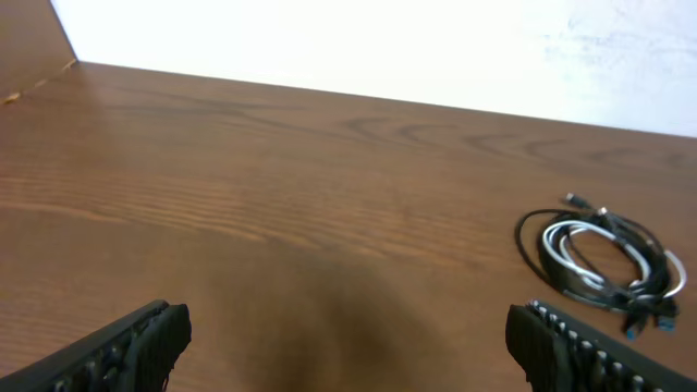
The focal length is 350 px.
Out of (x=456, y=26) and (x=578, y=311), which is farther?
(x=456, y=26)

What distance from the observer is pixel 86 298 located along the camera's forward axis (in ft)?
1.07

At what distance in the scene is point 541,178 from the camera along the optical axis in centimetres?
51.2

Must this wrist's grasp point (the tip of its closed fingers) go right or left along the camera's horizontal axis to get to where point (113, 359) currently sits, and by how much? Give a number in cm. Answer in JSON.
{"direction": "left", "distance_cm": 4.7}

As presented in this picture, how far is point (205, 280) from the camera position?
351 mm

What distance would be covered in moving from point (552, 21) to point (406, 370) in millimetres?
537

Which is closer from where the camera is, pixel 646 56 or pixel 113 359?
pixel 113 359

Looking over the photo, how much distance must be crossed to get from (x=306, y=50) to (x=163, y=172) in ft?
1.01

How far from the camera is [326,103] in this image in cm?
61.2

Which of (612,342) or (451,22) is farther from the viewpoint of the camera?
(451,22)

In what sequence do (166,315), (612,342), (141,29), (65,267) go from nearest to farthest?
(612,342) → (166,315) → (65,267) → (141,29)

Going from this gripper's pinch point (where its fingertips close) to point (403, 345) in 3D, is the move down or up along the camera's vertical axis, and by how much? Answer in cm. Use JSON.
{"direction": "down", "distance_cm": 10.2}

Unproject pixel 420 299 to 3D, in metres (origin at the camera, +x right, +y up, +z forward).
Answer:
(0.070, -0.104, 0.355)

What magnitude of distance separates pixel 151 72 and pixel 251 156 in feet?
1.05

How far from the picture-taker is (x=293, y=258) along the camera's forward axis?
1.239 ft

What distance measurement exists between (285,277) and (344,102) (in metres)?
0.36

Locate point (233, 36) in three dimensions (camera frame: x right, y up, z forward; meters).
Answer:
(-0.199, 0.270, 0.595)

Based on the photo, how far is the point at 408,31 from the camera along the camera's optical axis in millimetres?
560

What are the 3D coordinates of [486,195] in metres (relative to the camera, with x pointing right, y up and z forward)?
(0.181, 0.001, 0.475)

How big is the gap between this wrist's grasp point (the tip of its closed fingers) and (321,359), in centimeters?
23.8

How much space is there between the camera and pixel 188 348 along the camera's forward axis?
30.3 centimetres

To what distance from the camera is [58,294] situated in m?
0.33

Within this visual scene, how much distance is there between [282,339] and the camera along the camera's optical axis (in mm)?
316

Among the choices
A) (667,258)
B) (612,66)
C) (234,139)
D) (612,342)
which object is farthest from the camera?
(612,66)

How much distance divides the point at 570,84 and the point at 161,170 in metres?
0.65

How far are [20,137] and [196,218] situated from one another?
1.011 feet

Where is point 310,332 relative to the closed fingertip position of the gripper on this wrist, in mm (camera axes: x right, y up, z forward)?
(-36, -91, 227)
